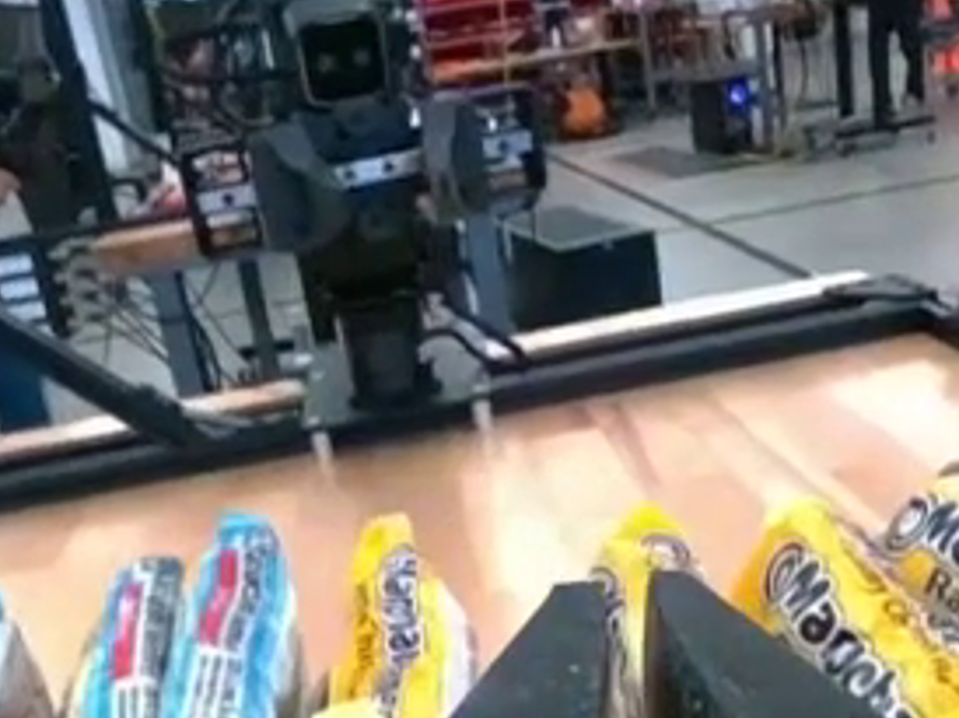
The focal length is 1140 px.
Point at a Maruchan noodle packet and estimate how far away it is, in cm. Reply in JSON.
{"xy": [232, 674], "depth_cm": 27.3}
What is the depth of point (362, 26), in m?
0.570
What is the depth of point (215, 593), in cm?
31.3
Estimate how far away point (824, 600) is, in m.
0.291
